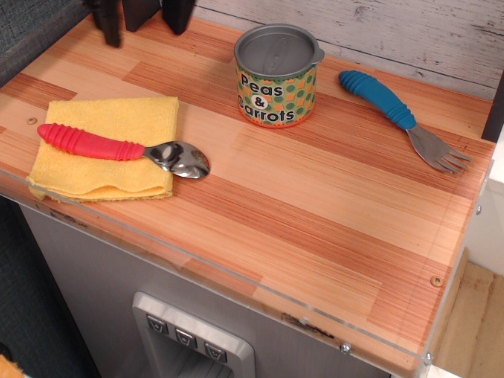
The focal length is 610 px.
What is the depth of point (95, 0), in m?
0.428
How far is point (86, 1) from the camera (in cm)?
42.6
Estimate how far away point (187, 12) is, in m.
0.473
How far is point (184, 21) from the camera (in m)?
0.479
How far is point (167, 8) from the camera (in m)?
0.485
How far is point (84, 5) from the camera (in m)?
0.428
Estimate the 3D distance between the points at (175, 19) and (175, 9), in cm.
0.8
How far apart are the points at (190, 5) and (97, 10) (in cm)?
7.4
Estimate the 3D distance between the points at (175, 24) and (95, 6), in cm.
7.0
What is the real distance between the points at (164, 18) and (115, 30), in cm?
5.8
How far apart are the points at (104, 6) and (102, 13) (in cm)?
0.6
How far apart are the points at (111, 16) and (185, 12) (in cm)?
6.2
